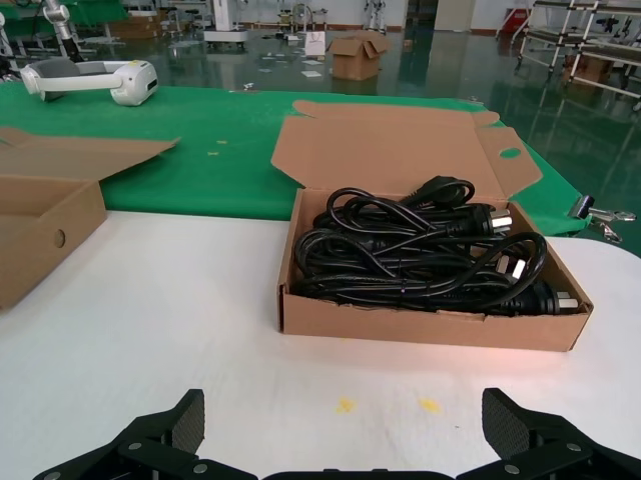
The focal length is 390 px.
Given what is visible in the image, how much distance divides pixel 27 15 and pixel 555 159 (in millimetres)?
5746

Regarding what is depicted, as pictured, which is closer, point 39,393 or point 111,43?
point 39,393

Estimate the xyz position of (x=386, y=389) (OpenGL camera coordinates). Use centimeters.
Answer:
(4.7, -10.9, -28.8)

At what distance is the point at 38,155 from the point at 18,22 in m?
5.585

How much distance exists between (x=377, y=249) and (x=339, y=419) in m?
0.159

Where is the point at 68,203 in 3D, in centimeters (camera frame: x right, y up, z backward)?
(-26.4, 4.0, -40.4)

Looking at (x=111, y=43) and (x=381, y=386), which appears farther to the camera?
(x=111, y=43)

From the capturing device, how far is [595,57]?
3901 millimetres

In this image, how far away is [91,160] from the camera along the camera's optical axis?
1.857ft

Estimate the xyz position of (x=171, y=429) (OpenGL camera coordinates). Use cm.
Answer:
(-4.4, -5.5, -11.3)

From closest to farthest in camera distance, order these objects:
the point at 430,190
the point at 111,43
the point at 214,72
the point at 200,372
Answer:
1. the point at 200,372
2. the point at 430,190
3. the point at 214,72
4. the point at 111,43

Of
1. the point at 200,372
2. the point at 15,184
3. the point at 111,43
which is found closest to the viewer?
the point at 200,372

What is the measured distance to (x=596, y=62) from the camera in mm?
3965

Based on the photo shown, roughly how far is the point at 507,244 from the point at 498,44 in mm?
6653

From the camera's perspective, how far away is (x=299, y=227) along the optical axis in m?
0.412

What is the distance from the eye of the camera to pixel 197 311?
34.9 centimetres

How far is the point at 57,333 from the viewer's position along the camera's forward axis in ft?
1.061

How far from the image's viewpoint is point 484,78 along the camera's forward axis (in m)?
4.222

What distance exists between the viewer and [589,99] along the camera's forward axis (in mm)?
3695

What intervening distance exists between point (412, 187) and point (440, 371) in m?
0.232

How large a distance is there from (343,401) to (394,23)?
7.149 meters

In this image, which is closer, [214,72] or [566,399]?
[566,399]

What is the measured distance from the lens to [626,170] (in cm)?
247.0
